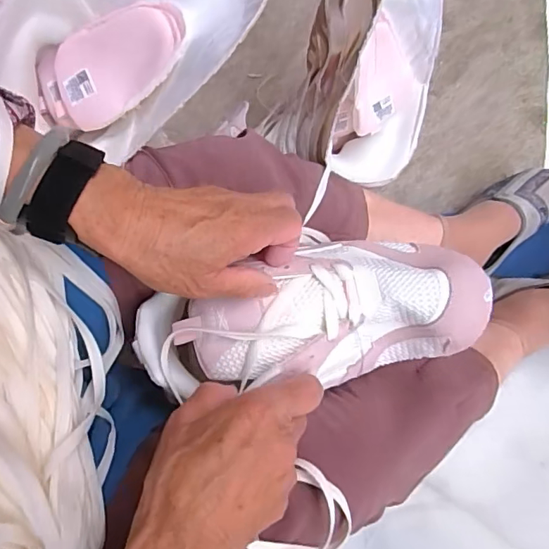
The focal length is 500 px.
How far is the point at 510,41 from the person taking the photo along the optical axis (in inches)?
30.59

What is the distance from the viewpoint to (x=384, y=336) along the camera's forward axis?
37.5 cm

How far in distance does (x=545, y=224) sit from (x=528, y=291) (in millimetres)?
106

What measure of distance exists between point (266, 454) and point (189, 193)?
6.17 inches

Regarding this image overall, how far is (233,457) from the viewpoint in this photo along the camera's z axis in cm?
26.7

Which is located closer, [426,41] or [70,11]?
[70,11]

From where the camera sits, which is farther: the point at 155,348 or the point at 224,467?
the point at 155,348

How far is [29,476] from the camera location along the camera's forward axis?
27.4 centimetres

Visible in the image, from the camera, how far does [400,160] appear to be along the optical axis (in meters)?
0.574

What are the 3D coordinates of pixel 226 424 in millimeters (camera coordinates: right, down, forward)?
(-27, 79, 275)

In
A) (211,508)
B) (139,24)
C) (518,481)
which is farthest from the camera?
(518,481)

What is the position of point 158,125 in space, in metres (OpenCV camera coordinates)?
(-0.089, -0.114, 0.367)

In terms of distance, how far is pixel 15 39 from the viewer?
381 millimetres

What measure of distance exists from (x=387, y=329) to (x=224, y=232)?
5.73 inches

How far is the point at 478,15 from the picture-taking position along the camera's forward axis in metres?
0.780

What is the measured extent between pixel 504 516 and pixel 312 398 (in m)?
0.492

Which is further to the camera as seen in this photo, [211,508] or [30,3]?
[30,3]

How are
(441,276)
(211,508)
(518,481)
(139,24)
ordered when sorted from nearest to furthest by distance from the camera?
(211,508), (441,276), (139,24), (518,481)

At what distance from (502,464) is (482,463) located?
0.084 ft

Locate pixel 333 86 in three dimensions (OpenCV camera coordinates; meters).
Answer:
(0.056, -0.184, 0.479)

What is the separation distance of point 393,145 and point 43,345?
1.423 feet

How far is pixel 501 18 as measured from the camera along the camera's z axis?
78.4cm

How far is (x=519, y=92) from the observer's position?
0.764m
